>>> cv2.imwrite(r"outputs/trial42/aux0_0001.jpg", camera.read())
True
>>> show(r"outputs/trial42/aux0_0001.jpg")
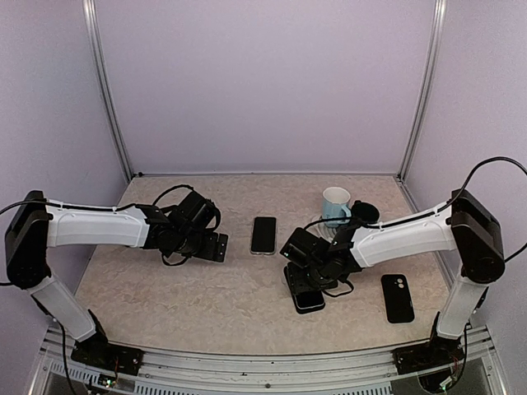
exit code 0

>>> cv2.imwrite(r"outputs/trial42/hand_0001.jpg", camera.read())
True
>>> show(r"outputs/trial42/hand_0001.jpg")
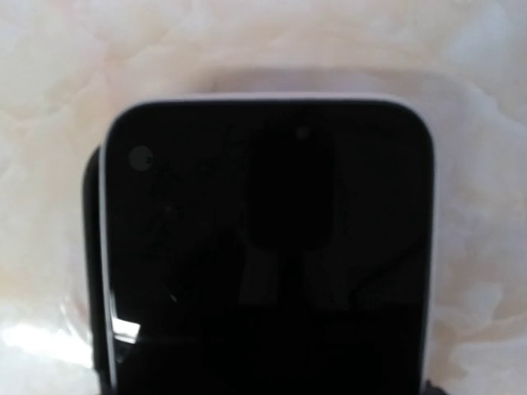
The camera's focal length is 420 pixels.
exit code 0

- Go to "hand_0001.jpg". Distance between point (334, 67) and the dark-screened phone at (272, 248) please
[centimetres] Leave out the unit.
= 5.0
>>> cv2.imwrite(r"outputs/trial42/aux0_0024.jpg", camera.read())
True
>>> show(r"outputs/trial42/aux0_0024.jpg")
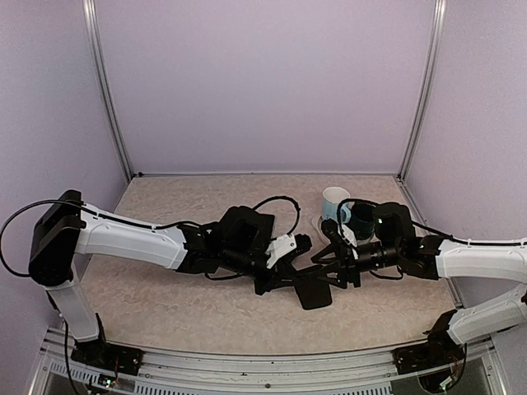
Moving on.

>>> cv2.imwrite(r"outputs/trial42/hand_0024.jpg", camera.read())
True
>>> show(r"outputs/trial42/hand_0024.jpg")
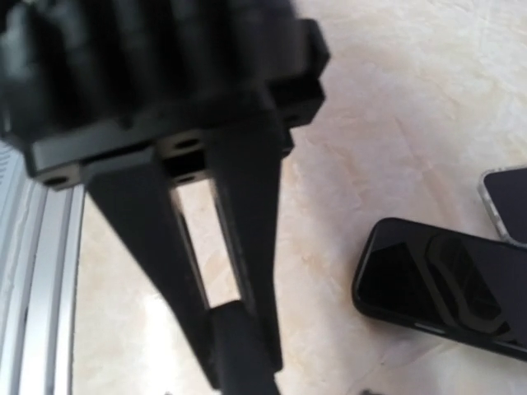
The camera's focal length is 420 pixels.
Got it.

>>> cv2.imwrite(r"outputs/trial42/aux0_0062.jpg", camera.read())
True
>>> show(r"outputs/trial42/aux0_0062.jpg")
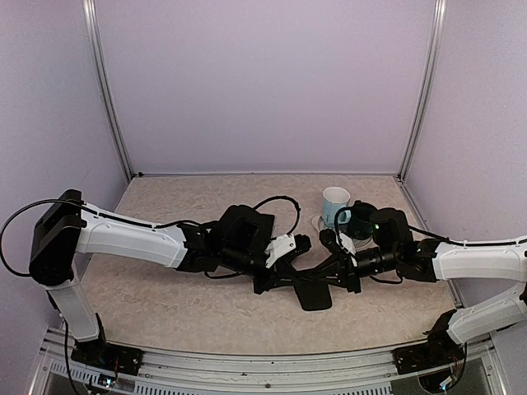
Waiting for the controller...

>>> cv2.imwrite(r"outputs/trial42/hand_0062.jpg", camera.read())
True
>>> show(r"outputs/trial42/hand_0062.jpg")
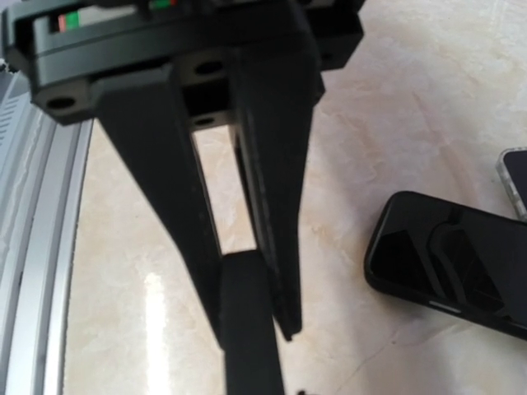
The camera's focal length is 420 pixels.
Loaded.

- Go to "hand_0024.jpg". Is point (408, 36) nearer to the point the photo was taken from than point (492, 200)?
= No.
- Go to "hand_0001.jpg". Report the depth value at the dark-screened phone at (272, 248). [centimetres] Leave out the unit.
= 9.9
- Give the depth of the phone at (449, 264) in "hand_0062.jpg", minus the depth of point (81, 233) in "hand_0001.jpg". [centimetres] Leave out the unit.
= 12.4
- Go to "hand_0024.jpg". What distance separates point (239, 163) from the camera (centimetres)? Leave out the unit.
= 11.1
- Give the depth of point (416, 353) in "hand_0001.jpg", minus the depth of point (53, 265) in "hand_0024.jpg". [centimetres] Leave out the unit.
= -22.2
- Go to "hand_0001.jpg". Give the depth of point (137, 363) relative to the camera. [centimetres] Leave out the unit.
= 10.3
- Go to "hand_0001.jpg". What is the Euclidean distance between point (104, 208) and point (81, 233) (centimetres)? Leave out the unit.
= 1.7
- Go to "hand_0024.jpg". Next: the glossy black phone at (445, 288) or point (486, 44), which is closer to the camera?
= glossy black phone at (445, 288)
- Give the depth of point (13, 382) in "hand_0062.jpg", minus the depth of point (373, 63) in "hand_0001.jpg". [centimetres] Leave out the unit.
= 12.8
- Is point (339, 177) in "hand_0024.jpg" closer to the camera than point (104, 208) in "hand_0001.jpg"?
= No.
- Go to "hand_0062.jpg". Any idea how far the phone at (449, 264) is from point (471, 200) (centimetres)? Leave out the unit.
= 6.5
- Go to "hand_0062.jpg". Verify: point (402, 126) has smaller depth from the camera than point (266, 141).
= No.
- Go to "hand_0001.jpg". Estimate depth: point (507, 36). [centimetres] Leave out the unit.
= 10.4
